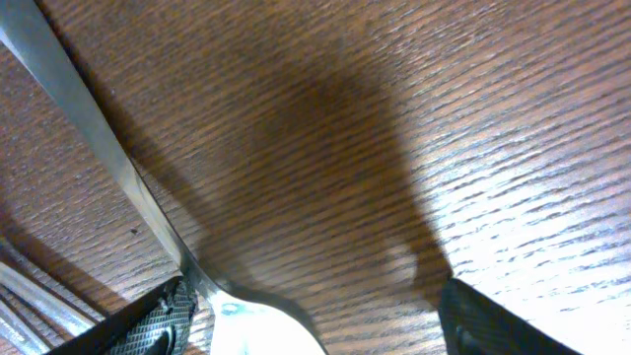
Say whether the metal utensil handle seen at column 27, row 35 is left of the gripper. Answer yes or no.
yes
In the wrist cam view, is the metal utensil handle seen at column 27, row 35 up or down from where the gripper points, and by how much? [cm]
7.0 cm up
Forward gap along the gripper's axis between gripper tips and the metal utensil handle seen at column 27, row 35? [cm]
1.7 cm
